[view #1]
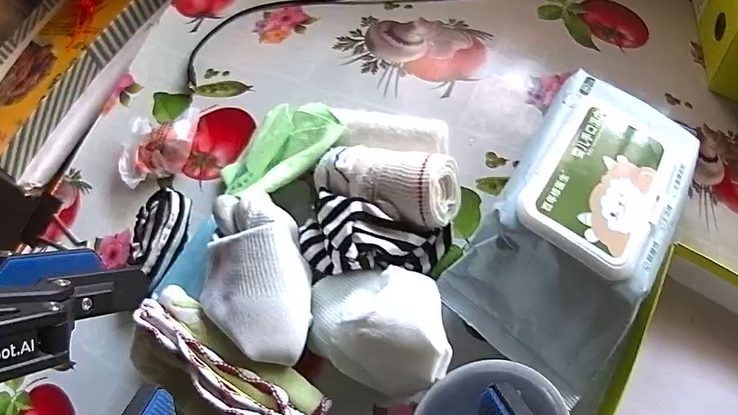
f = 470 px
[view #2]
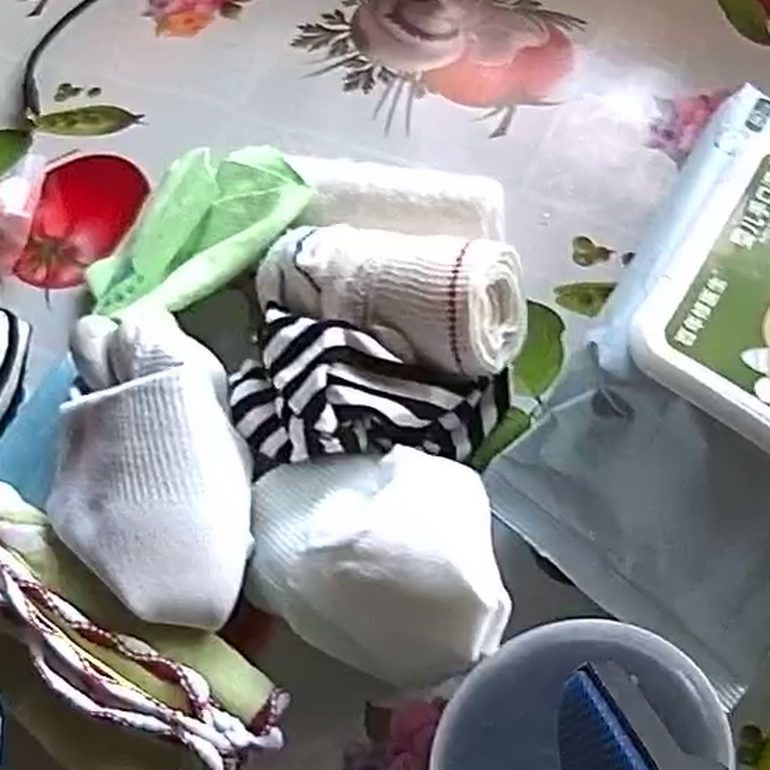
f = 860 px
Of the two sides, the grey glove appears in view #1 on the left.
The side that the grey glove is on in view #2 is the left.
